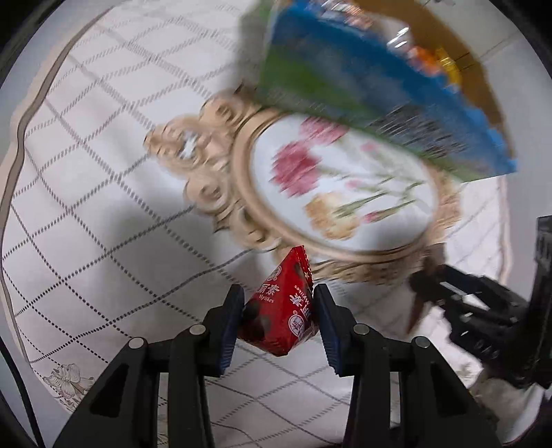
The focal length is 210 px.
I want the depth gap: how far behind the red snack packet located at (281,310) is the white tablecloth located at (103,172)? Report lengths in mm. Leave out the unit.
39
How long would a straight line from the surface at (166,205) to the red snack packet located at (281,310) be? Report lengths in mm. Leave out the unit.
135
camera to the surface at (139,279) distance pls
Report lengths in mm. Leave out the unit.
152
